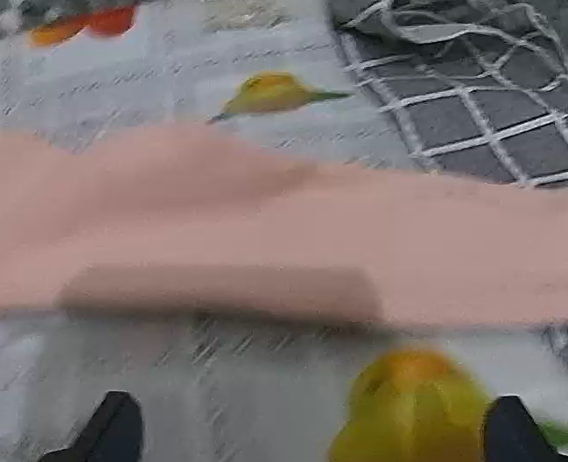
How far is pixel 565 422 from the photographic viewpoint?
140mm

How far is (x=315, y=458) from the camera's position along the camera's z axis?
0.140m

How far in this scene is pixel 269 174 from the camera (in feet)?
0.731

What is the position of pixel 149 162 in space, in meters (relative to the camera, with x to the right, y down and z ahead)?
(-0.057, -0.029, 0.223)

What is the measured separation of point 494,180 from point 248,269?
135mm

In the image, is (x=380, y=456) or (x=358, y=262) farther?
(x=358, y=262)

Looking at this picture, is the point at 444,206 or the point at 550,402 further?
the point at 444,206

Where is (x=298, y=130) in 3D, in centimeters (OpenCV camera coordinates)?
(0.7, -5.3, 28.4)

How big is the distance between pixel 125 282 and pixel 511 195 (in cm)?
16.6

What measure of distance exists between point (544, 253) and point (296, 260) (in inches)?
3.83

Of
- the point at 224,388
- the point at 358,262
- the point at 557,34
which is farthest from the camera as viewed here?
the point at 557,34

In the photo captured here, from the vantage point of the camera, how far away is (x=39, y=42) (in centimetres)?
34.9

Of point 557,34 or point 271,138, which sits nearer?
point 271,138

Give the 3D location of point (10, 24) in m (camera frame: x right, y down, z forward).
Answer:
(-0.226, -0.172, 0.381)

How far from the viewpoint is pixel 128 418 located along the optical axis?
0.325ft

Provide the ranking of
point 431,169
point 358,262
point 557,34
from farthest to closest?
1. point 557,34
2. point 431,169
3. point 358,262

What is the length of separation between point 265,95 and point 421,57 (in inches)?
4.18

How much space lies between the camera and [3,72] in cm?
34.2

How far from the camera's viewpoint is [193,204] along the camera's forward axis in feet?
0.706

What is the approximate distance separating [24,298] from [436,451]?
0.160 metres

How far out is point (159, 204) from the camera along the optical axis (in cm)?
21.5

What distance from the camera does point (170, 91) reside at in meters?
0.344

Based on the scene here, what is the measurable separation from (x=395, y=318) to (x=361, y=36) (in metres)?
0.247
